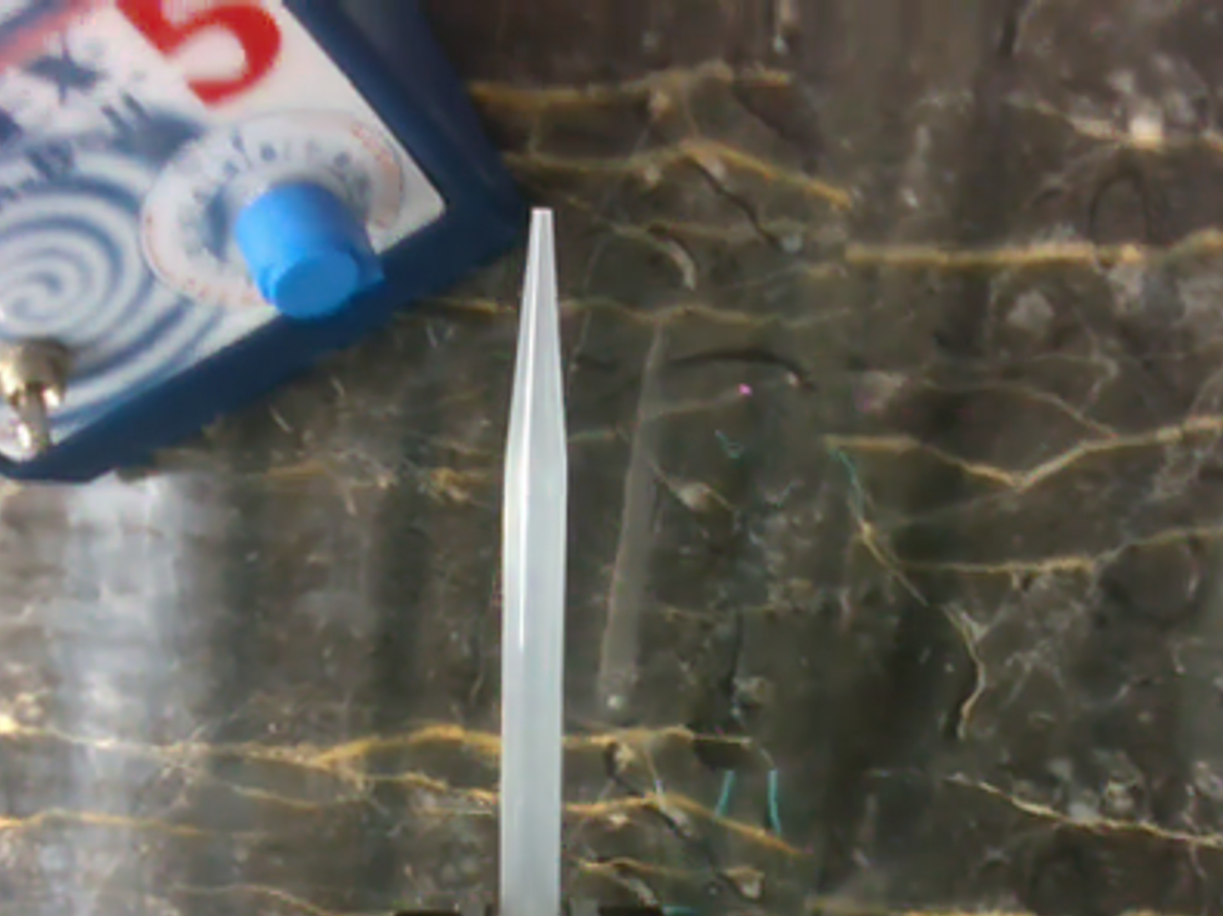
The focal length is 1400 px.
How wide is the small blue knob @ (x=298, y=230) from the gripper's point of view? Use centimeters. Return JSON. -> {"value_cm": 2.2}
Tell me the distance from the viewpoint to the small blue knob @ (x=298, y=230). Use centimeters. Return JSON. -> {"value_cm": 24.6}
